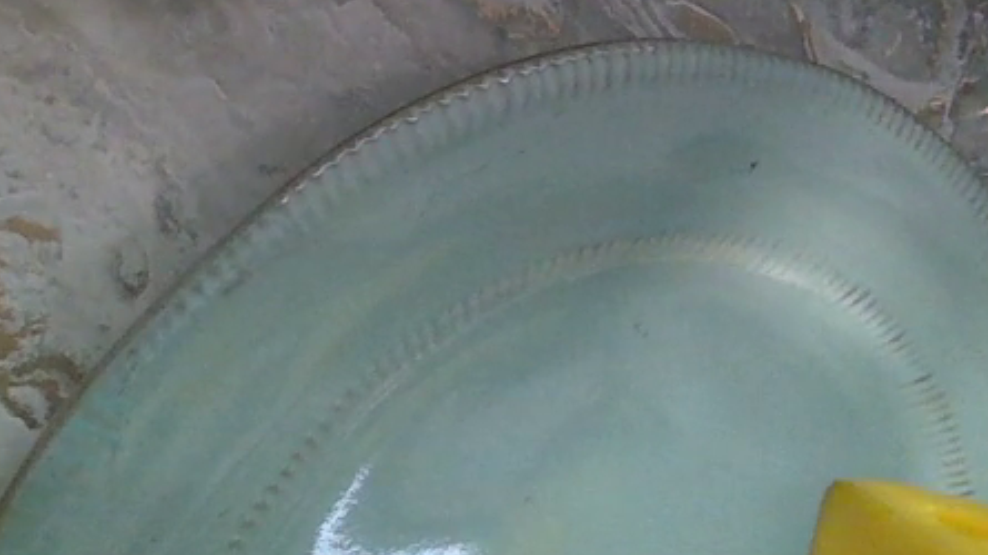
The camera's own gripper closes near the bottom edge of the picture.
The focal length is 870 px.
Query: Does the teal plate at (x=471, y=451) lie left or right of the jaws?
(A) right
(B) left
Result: (A) right
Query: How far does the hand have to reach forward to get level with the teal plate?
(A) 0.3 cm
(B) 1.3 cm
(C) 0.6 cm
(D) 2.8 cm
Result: (D) 2.8 cm
